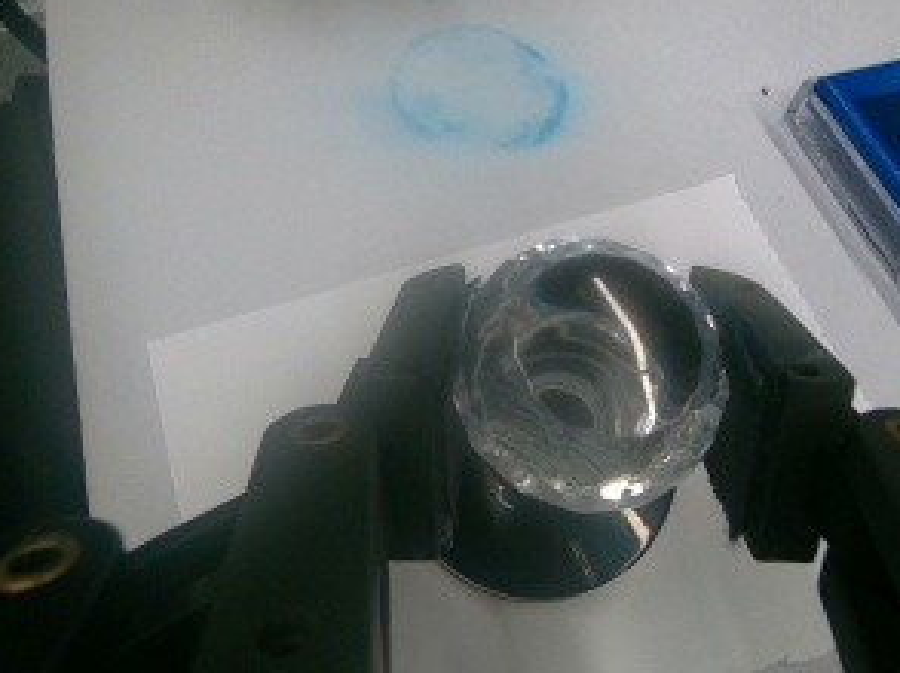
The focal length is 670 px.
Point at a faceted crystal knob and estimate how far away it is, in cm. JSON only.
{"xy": [552, 307], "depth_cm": 9.2}
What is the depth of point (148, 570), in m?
0.063
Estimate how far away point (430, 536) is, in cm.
8.0
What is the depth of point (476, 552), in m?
0.107
